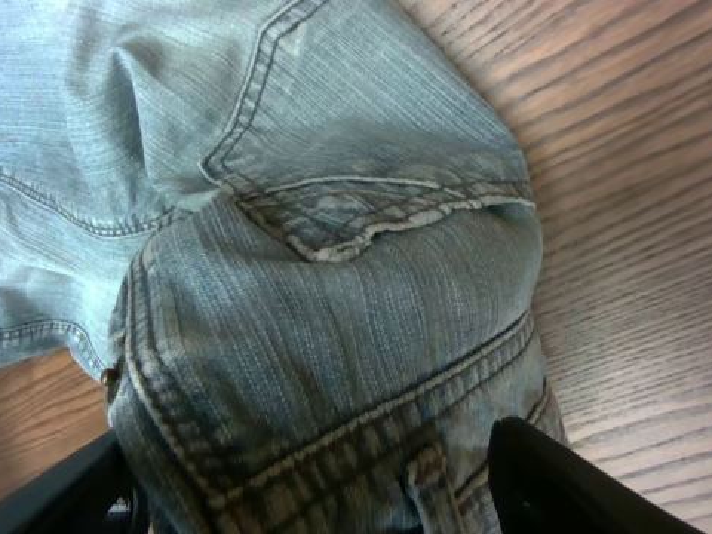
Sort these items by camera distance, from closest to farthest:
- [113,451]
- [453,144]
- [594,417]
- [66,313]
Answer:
[113,451], [453,144], [594,417], [66,313]

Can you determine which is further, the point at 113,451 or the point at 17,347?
the point at 17,347

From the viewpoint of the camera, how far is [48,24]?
0.247 m

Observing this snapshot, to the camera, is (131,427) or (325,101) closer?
(131,427)

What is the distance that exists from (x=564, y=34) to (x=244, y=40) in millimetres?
136

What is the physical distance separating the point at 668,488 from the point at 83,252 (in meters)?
0.333

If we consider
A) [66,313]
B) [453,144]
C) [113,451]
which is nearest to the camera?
[113,451]

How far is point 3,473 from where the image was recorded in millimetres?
400

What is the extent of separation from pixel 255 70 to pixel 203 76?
0.027 m

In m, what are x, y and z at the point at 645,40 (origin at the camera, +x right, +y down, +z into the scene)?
(0.105, -0.083, 0.181)

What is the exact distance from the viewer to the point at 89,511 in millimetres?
67

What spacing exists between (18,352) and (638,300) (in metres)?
0.370

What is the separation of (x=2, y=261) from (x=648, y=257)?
37.5cm

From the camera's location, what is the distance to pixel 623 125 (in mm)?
191

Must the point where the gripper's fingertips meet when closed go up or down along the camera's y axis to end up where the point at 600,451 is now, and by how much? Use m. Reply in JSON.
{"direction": "down", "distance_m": 0.053}

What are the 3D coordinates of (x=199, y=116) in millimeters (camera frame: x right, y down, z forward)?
(-77, -74, 230)

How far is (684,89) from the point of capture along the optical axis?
0.599 feet

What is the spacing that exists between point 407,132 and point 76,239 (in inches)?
8.31

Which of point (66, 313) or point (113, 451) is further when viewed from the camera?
point (66, 313)

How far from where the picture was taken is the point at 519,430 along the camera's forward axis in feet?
0.283

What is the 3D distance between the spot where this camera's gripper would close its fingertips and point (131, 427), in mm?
36

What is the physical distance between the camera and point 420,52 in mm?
199

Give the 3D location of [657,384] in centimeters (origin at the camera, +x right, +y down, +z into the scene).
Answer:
(13.1, 5.1, 21.7)

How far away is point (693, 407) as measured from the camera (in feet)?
0.709

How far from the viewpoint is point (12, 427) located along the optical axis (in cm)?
37.5

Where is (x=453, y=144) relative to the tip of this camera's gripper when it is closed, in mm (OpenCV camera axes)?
(46, -85, 105)

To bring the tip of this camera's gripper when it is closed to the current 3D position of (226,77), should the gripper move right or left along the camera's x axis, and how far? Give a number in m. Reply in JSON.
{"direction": "left", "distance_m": 0.055}
